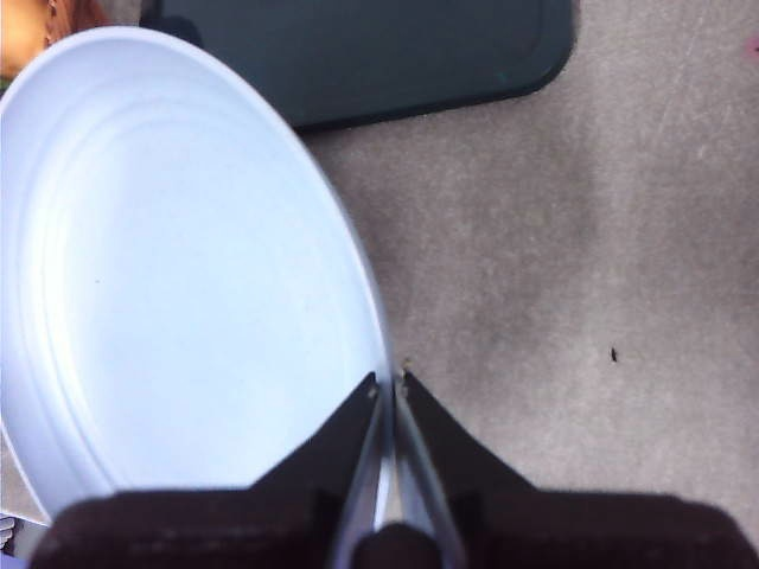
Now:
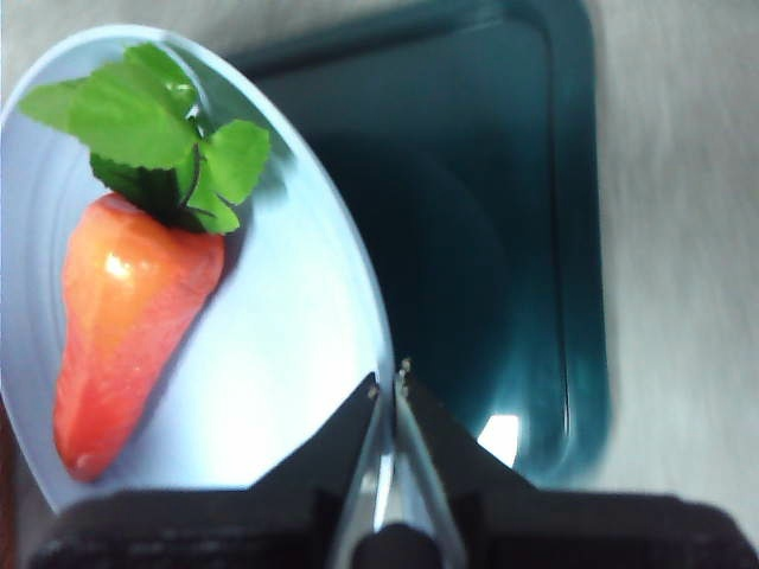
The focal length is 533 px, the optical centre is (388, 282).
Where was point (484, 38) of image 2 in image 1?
out of view
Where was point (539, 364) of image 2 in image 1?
[523, 19]
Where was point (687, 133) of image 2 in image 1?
out of view
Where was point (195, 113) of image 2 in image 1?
out of view
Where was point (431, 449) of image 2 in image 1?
on the gripper
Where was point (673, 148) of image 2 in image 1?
out of view
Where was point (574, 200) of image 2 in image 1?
out of view
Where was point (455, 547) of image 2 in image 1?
on the gripper
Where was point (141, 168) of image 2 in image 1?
out of view
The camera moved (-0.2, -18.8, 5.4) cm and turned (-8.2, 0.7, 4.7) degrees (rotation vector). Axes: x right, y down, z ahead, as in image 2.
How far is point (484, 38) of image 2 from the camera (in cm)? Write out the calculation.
In image 1: out of view, so can't triangulate
Depth ≈ 17.8 cm
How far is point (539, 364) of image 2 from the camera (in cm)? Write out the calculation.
In image 1: (523, 19)
Lens distortion: small
Without the rotation = (523, 19) rotated by (8.2, -0.7, -4.7) degrees = (501, -94)
Parallax in y = -94 − 364 = -458 px
Pixels from centre = -94 − 282 = -376 px
Depth = (focal length × move down − pixels from centre × move ahead) / parallax = (533 × (-18.8) − (-376) × 5.4) / (-458) = (-10020.4 − (-2030.4)) / (-458) = -7990 / (-458) = 17.4 cm
